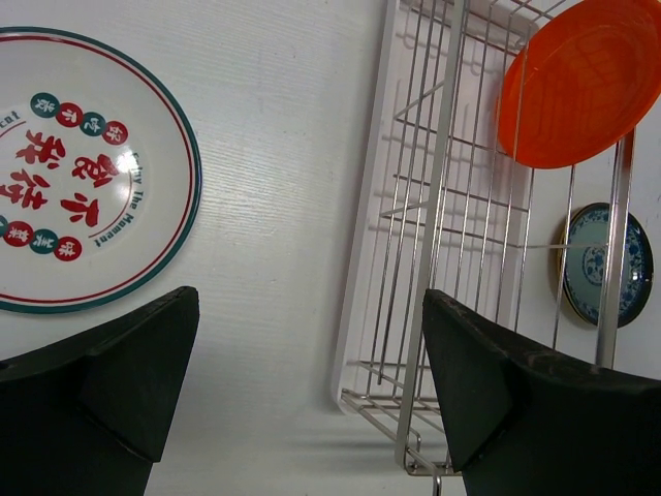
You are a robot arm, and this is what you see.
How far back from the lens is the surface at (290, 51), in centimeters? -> 37.4 centimeters.
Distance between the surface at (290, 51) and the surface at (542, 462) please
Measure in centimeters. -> 38.4 centimeters.
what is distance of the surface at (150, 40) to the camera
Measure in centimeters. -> 33.3 centimeters.
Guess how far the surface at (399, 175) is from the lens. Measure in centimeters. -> 38.9 centimeters.
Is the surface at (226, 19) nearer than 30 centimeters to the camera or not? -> No.
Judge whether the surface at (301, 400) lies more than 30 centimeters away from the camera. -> Yes.
